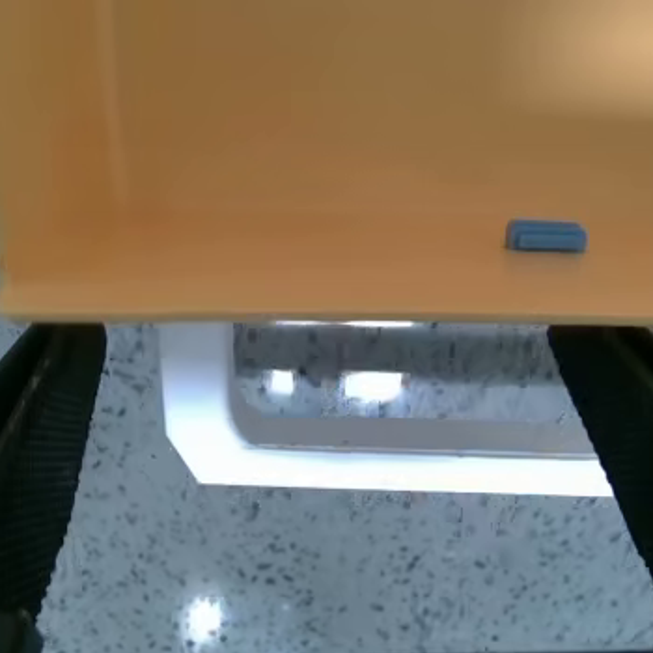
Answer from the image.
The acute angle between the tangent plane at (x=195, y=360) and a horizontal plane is 1 degree.
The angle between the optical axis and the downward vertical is 23 degrees.
